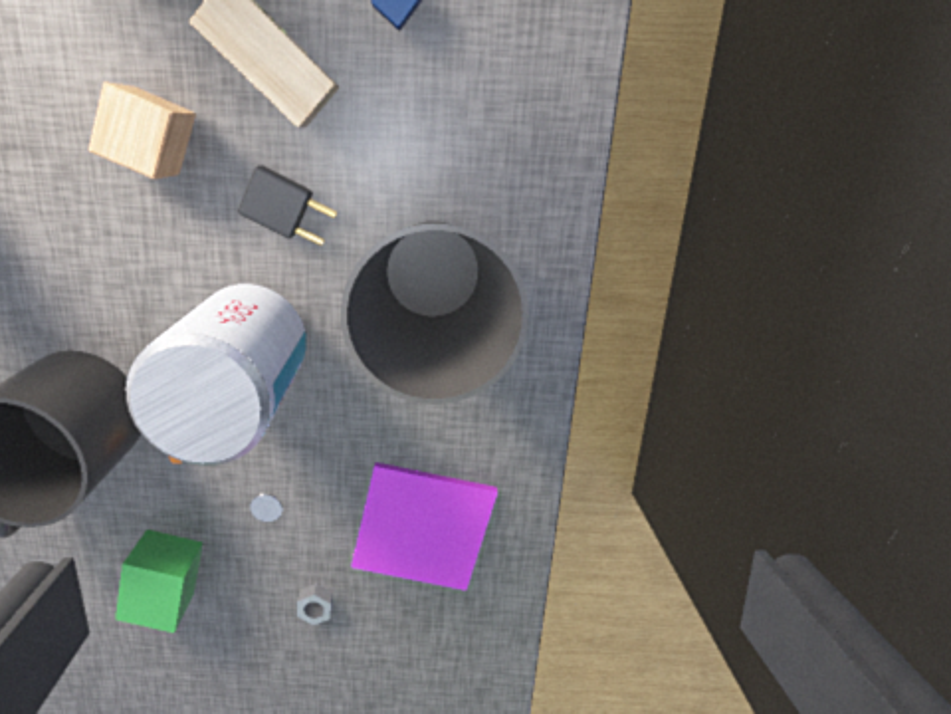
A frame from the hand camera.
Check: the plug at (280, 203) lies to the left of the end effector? Yes
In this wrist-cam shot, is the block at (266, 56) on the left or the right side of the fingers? Left!
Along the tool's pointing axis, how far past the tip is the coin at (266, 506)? 32.4 cm more.
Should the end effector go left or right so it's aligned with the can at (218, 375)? Should be left.
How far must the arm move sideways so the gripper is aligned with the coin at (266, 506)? Something like 10.7 cm left.
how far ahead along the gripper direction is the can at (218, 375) The can at (218, 375): 21.0 cm.
